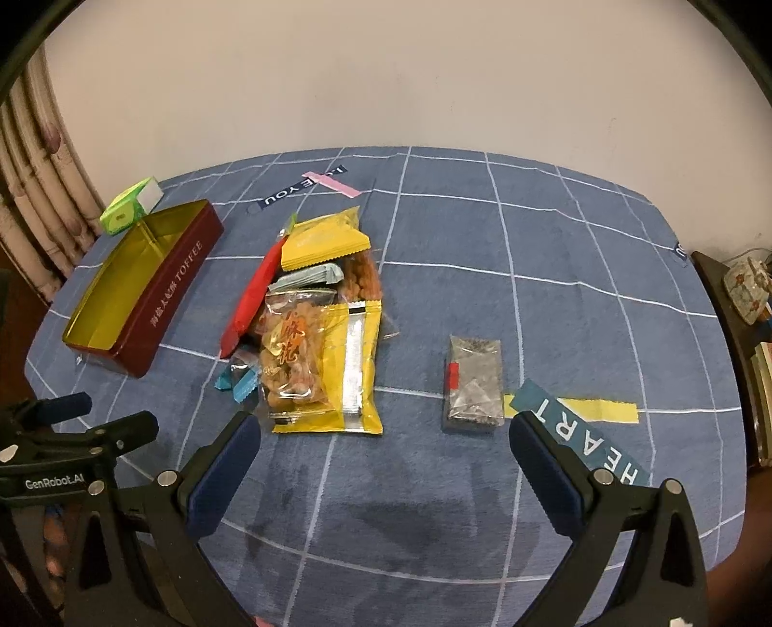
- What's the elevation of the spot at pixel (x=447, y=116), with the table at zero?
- It's 60 mm up.
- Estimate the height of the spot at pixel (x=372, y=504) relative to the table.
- Its height is 0 mm.
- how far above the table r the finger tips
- The drop is 67 mm.
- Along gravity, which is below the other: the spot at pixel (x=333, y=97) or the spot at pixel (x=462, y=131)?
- The spot at pixel (x=462, y=131) is lower.
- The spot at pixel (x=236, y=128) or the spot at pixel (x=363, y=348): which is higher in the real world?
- The spot at pixel (x=236, y=128) is higher.
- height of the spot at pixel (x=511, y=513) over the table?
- It's 0 mm up.
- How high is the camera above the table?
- It's 195 mm up.
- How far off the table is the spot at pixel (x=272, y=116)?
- It's 82 mm up.
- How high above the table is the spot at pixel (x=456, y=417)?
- It's 24 mm up.
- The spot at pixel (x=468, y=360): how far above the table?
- It's 25 mm up.
